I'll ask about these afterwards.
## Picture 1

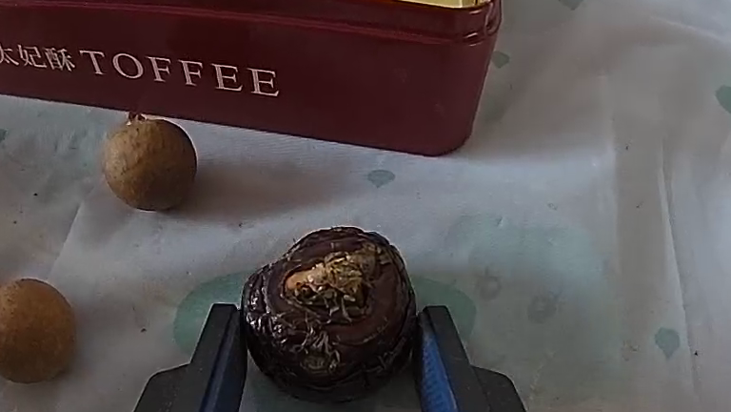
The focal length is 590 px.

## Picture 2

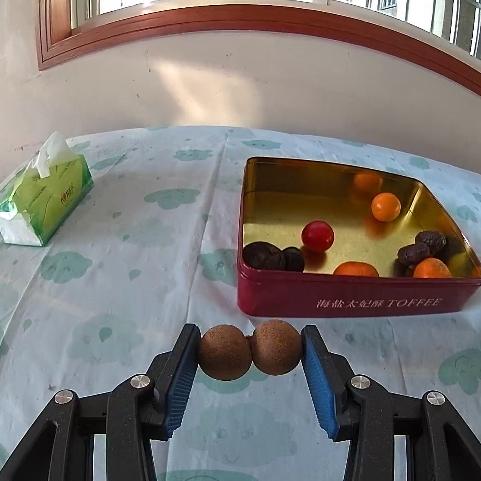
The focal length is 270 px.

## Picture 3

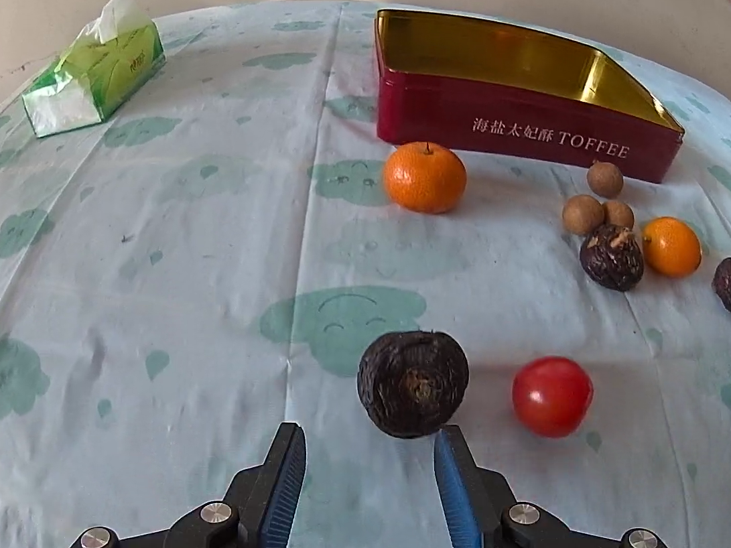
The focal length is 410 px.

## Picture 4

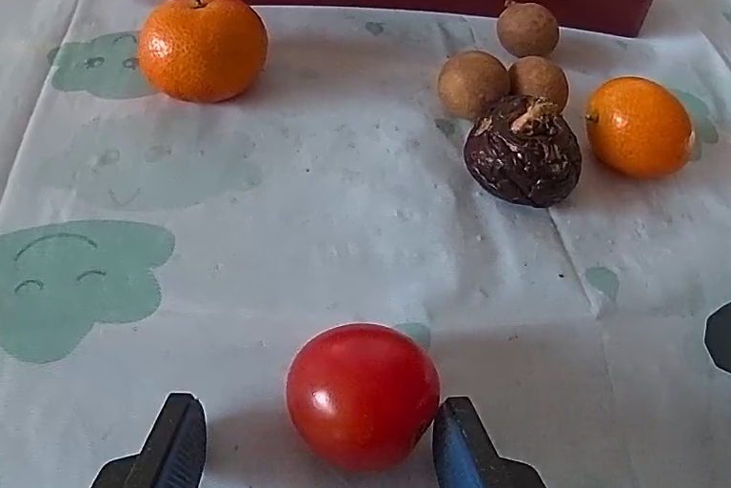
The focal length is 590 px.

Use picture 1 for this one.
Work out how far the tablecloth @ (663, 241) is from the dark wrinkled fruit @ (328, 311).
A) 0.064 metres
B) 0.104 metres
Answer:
B
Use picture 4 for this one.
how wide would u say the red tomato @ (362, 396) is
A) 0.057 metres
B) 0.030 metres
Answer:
B
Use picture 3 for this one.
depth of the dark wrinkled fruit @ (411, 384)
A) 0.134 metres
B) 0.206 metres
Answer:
A
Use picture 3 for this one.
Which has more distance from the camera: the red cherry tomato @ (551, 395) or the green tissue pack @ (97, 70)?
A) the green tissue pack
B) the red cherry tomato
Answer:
A
